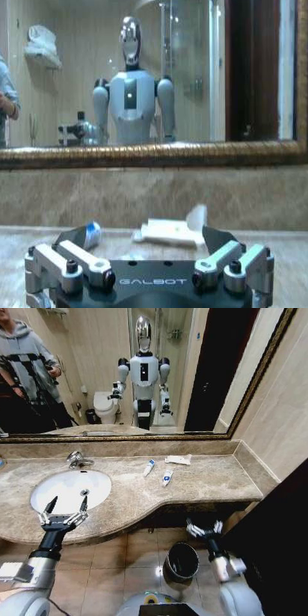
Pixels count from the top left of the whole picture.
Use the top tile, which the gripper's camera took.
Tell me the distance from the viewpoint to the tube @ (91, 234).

Roughly 55.6 cm from the viewpoint.

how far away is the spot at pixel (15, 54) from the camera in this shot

Estimated at 134.5 cm.

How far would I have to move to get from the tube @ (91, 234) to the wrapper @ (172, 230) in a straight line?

It's about 19.4 cm.

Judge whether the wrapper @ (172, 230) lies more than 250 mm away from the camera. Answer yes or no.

Yes

